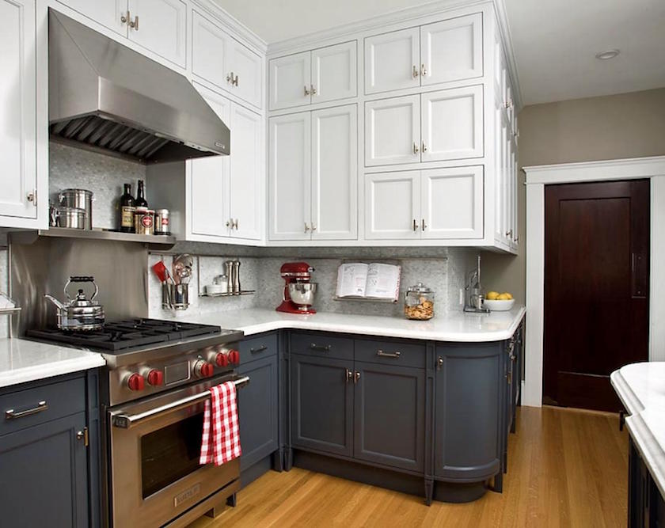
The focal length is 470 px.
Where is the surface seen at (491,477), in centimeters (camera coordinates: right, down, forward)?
(88, 119, 261)

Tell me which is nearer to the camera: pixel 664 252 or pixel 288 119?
pixel 288 119

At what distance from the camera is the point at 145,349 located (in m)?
1.86

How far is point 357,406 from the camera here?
2645 mm

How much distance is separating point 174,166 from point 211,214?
1.11ft

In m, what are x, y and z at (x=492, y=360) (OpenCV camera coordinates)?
(0.83, 0.50, 2.45)

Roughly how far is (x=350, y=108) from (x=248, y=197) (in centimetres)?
87

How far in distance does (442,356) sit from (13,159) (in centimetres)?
209

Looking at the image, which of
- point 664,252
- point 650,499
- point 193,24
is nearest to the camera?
point 650,499

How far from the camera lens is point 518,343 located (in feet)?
12.3

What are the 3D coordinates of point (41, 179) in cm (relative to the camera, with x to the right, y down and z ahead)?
(-116, -34, 188)

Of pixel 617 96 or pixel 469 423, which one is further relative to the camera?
pixel 617 96

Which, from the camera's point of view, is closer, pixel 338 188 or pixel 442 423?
pixel 442 423

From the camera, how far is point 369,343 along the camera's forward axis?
2.60m

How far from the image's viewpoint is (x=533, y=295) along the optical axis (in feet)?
14.0

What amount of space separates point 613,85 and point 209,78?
3.25 m

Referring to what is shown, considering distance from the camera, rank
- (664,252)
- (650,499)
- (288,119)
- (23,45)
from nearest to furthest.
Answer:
(650,499) < (23,45) < (288,119) < (664,252)

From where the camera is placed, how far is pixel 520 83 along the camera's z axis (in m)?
3.83

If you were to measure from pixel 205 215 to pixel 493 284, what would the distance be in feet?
9.40

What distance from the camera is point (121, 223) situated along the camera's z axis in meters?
2.50

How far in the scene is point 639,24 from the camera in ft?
9.50

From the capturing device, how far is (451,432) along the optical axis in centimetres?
243

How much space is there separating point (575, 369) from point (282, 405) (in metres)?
2.81
